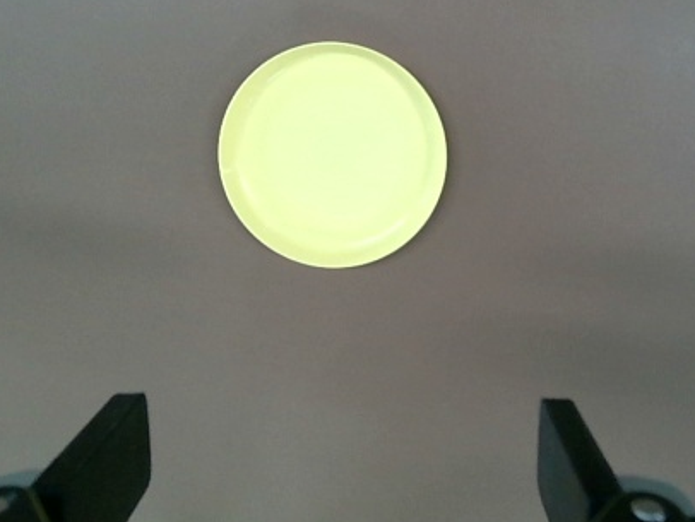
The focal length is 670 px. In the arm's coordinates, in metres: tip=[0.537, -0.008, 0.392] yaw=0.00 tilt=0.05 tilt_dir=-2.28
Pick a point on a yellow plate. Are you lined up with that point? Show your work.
Yellow plate: at (331, 136)
Going straight down, the gripper lands at: (392, 172)
Offset right in the image ≈ -0.050 m
Offset up in the image ≈ 0.031 m
Image right, in the arm's axes = (cos(yaw), sin(yaw)) = (cos(0.00), sin(0.00)) = (1.000, 0.000)
Image up, in the arm's axes = (-sin(yaw), cos(yaw)) = (0.000, 1.000)
Move = offset right * image right + offset up * image up = -0.050 * (1.000, 0.000) + 0.031 * (0.000, 1.000) = (-0.050, 0.031) m
New position = tip + move = (0.537, -0.008) + (-0.050, 0.031) = (0.487, 0.023) m
Length of the move = sqrt((-0.050)^2 + 0.031^2) = 0.059 m
Lined up (within 0.02 m)? 0.059 >= 0.02, so no
